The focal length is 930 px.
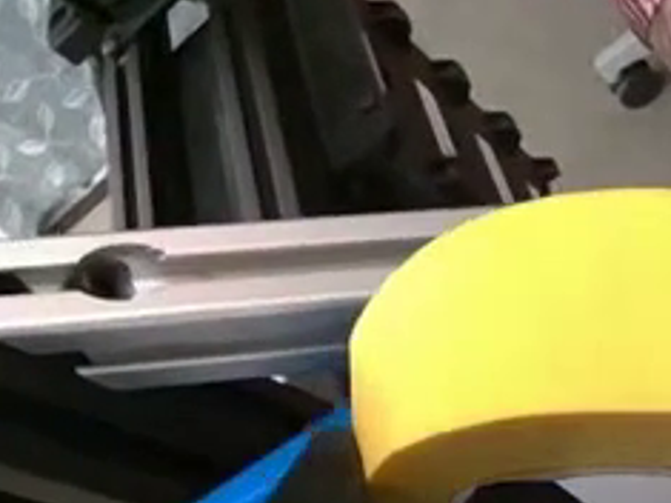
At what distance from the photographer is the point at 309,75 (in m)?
0.289

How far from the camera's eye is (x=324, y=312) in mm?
161

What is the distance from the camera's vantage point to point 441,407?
87 mm

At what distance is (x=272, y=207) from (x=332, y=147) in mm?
28

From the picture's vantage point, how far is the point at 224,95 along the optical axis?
0.290 meters

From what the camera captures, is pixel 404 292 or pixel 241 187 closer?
pixel 404 292

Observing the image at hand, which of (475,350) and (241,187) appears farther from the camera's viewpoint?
(241,187)

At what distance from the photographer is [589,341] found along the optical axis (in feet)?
0.279

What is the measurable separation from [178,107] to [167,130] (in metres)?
0.011

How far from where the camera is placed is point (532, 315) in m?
0.089

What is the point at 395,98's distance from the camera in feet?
0.910

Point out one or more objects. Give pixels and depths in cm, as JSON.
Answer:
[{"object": "yellow tape roll", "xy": [641, 375], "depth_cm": 8.2}]

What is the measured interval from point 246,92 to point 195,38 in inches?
1.85

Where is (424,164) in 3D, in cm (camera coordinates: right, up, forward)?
(2.6, 2.5, 27.6)

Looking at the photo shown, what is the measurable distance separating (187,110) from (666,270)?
0.237 m

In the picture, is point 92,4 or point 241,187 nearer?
point 241,187

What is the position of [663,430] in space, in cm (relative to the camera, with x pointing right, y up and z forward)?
(2.9, -1.6, 8.2)

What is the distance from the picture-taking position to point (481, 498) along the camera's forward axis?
0.278ft
